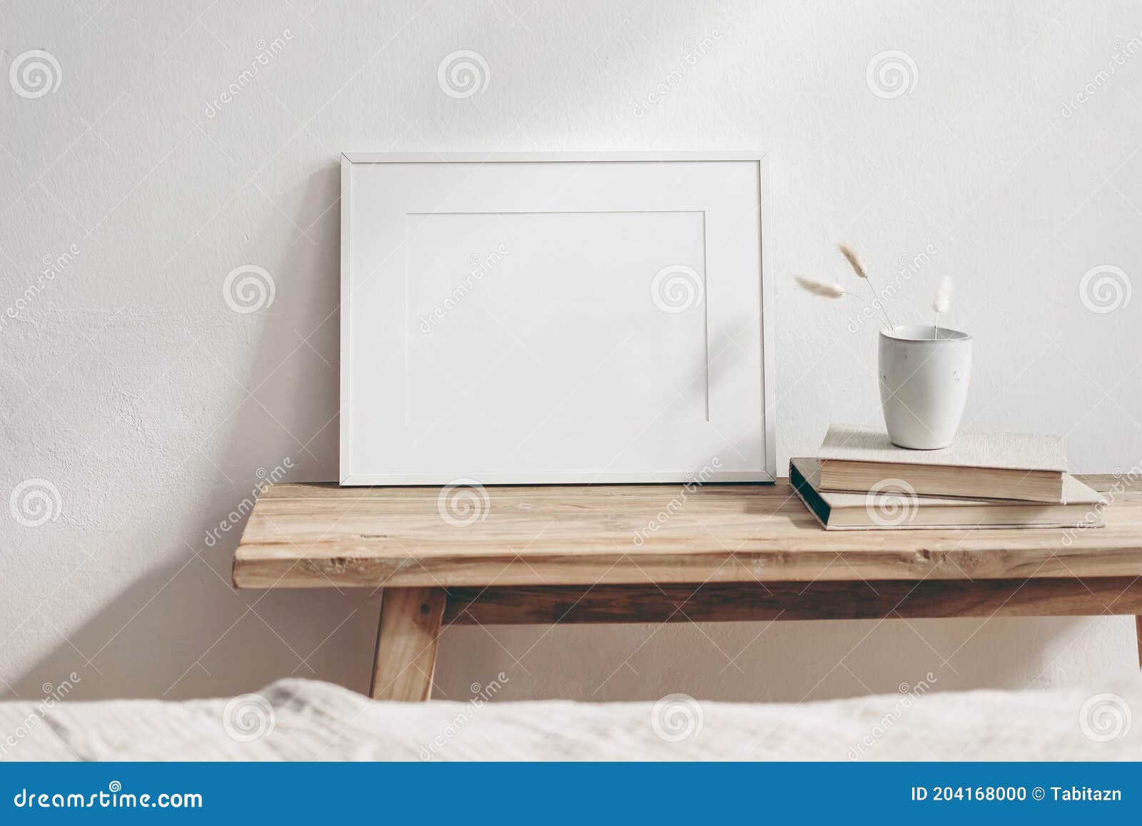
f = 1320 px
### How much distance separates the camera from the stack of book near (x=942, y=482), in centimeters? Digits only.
93.1

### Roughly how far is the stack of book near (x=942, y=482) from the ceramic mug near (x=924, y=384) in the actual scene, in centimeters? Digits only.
7.3

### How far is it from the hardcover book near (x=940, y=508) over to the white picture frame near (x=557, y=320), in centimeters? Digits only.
32.6

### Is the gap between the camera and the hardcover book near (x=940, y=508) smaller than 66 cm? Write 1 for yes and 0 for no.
0

